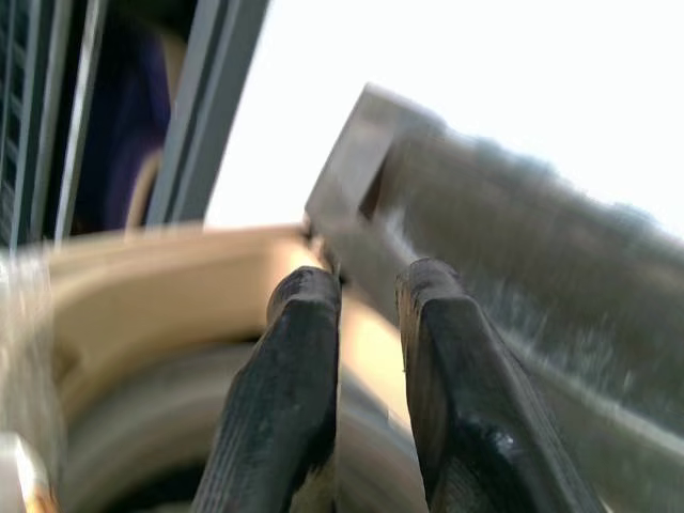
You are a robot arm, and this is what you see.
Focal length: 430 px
[request] depth from camera for the point at [169, 265]
[reply] 32.0 cm
[request] depth from camera for the point at [394, 214]
[reply] 36.4 cm
[request] depth from camera for the point at [329, 179]
[reply] 39.2 cm
[request] depth from camera for the point at [71, 283]
[reply] 25.5 cm
[request] depth from camera for the point at [266, 278]
[reply] 40.2 cm
[request] depth from camera for the point at [152, 327]
[reply] 32.9 cm
